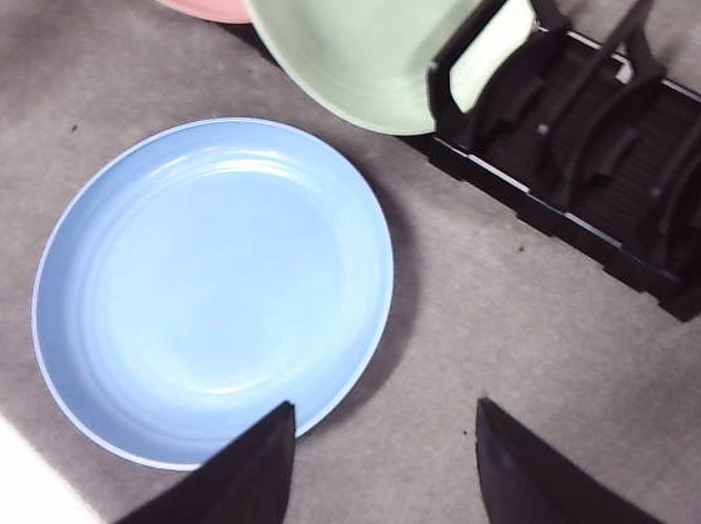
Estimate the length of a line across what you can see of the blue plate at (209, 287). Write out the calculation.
Physical size ≈ 19.5 cm
Edges: (35, 345), (389, 234)
Apparent size = √((389 − 35)² + (345 − 234)²) = 371 px
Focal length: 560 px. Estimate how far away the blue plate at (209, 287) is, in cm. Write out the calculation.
Depth = focal length × physical size / apparent size = 560 × 19.5 / 371 = 29.4 cm
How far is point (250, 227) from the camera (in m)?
0.33
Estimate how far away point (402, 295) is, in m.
0.32
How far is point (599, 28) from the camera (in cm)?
36.3
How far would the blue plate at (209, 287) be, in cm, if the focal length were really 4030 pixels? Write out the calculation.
Depth = focal length × physical size / apparent size = 4030 × 19.5 / 371 = 211.8 cm
